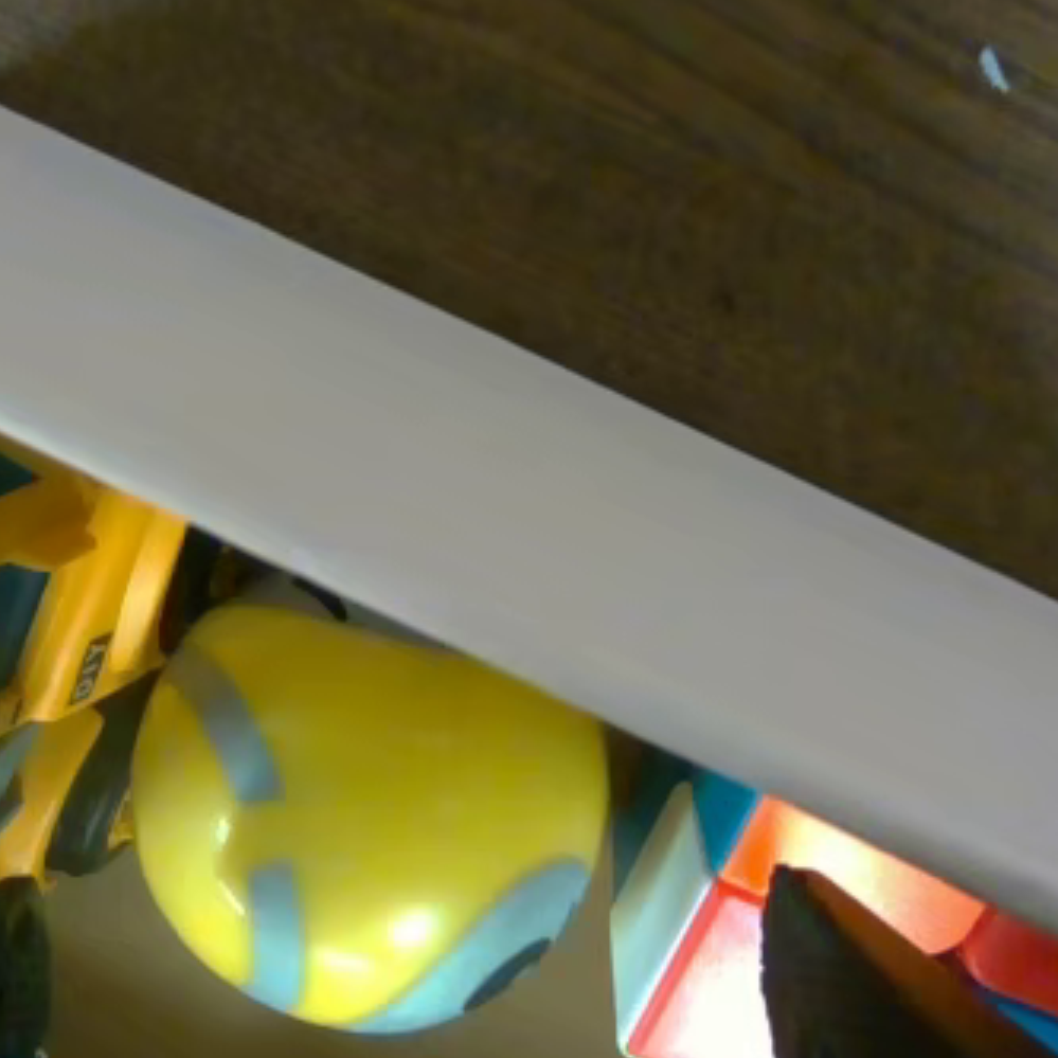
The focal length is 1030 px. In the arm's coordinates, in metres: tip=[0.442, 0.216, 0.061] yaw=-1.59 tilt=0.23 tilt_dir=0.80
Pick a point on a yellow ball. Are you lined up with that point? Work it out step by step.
Yellow ball: at (370, 786)
Going straight down, the gripper lands at: (390, 885)
Offset right in the image ≈ -0.002 m
Offset up in the image ≈ 0.009 m
Image right, in the arm's axes = (cos(yaw), sin(yaw)) = (cos(-1.59), sin(-1.59)) = (-0.019, -1.000)
Image up, in the arm's axes = (-sin(yaw), cos(yaw)) = (1.000, -0.019)
Move = offset right × image right + offset up × image up = -0.002 × (-0.019, -1.000) + 0.009 × (1.000, -0.019) = (0.009, 0.002) m
Target = tip + move = (0.442, 0.216) + (0.009, 0.002) = (0.451, 0.218) m
Length of the move = √(0.009² + 0.002²) = 0.009 m
Lined up (within 0.02 m)? 0.009 < 0.02, so yes
